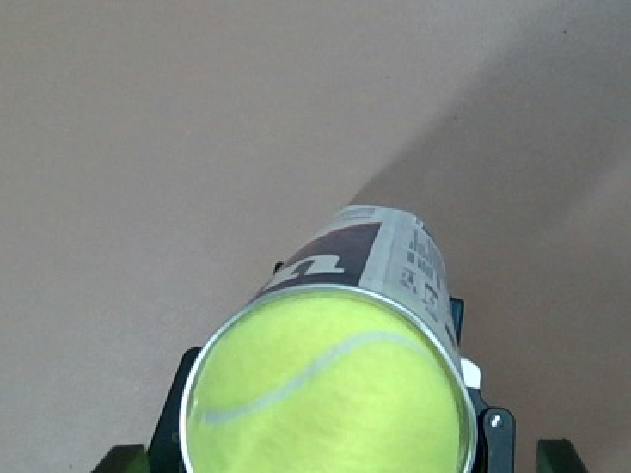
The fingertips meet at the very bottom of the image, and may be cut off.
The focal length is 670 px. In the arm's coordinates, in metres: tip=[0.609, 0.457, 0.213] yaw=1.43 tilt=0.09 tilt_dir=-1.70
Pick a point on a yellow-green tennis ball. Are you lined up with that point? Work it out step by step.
Yellow-green tennis ball: at (325, 434)
Spot straight below the gripper: (345, 454)
Gap right in the picture ≈ -0.004 m
Gap up in the picture ≈ 0.007 m
Picture right, in the arm's axes = (cos(yaw), sin(yaw)) = (cos(1.43), sin(1.43)) = (0.140, 0.990)
Picture up, in the arm's axes = (-sin(yaw), cos(yaw)) = (-0.990, 0.140)
Move = gap right × picture right + gap up × picture up = -0.004 × (0.140, 0.990) + 0.007 × (-0.990, 0.140) = (-0.007, -0.003) m
Goal = tip + move = (0.609, 0.457) + (-0.007, -0.003) = (0.602, 0.454) m
Distance to move = √((-0.007)² + (-0.003)²) = 0.008 m
Lined up (within 0.02 m)? 0.008 < 0.02, so yes
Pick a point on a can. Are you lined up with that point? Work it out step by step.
Can: at (375, 270)
Spot straight below the gripper: (345, 454)
Gap right in the picture ≈ 0.005 m
Gap up in the picture ≈ 0.039 m
Picture right, in the arm's axes = (cos(yaw), sin(yaw)) = (cos(1.43), sin(1.43)) = (0.140, 0.990)
Picture up, in the arm's axes = (-sin(yaw), cos(yaw)) = (-0.990, 0.140)
Move = gap right × picture right + gap up × picture up = 0.005 × (0.140, 0.990) + 0.039 × (-0.990, 0.140) = (-0.038, 0.010) m
Goal = tip + move = (0.609, 0.457) + (-0.038, 0.010) = (0.571, 0.467) m
Distance to move = √((-0.038)² + 0.010²) = 0.039 m
Lined up (within 0.02 m)? 0.039 ≥ 0.02, so no
